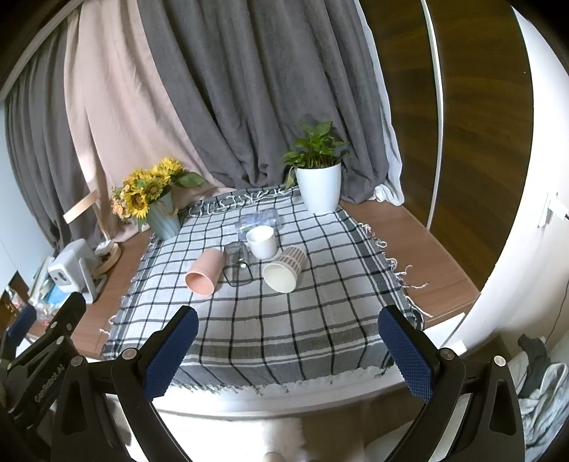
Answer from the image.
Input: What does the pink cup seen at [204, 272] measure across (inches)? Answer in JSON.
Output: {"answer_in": 2.7}
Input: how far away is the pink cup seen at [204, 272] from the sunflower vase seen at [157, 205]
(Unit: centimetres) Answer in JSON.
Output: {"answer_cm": 35.9}
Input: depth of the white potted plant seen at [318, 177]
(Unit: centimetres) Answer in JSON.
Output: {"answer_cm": 58.5}
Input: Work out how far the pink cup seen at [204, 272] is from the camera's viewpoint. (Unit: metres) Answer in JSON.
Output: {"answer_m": 0.442}
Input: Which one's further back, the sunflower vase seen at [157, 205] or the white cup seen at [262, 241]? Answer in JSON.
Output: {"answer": "sunflower vase"}
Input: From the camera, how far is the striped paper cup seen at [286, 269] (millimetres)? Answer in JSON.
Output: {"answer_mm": 414}
